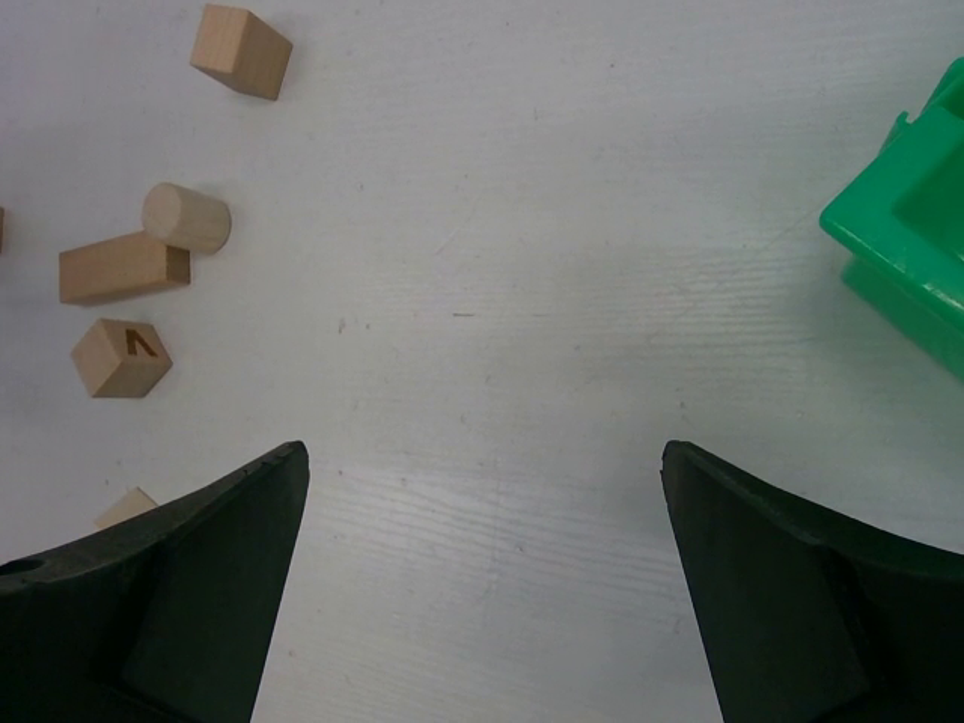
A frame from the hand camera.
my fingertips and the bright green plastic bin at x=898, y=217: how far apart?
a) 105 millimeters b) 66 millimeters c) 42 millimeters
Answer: a
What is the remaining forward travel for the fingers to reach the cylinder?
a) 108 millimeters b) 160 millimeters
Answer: b
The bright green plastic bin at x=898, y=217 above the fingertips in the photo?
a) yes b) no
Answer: a
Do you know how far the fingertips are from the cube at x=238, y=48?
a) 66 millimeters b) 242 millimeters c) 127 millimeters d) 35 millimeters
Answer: b
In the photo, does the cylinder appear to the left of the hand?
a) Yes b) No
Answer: a
